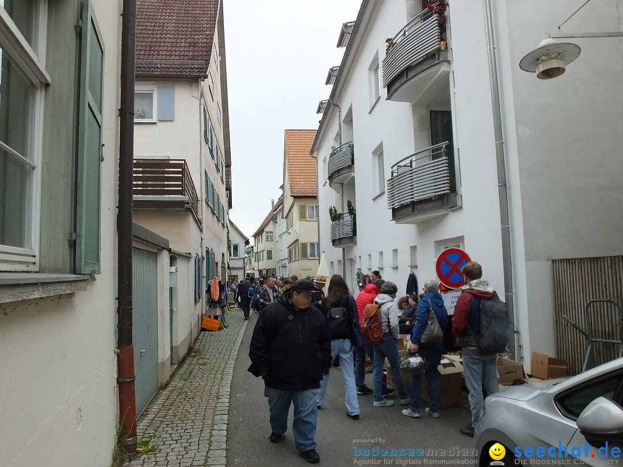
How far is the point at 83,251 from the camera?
327 centimetres

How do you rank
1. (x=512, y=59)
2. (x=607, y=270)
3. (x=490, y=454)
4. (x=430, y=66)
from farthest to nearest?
(x=430, y=66) → (x=512, y=59) → (x=607, y=270) → (x=490, y=454)

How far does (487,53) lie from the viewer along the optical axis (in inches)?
309

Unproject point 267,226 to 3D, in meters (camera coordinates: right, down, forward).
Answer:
(-6.27, -1.02, 67.81)

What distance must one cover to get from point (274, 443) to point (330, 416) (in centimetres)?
123

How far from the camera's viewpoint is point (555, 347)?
703 cm

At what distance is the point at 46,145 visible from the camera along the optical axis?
292cm

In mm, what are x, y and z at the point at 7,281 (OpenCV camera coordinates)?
(-1311, 208, 2061)

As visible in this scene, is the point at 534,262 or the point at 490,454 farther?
the point at 534,262

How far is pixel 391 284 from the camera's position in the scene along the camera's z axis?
6805 millimetres

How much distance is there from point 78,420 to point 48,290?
123cm

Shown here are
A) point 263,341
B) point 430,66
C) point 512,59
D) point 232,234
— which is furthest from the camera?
point 232,234

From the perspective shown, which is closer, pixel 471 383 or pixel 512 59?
pixel 471 383

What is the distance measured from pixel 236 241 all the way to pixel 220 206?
128 ft

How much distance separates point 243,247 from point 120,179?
61134mm

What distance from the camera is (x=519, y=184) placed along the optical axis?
23.6 ft

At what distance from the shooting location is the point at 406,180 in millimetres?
10680

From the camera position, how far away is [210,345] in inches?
493

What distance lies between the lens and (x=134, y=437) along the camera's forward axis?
470 centimetres

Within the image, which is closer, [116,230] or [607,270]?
[116,230]

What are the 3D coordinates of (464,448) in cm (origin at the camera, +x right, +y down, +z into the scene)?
(156, 220, 488)

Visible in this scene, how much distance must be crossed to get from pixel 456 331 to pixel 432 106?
7.71m

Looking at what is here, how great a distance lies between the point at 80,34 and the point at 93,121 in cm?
62
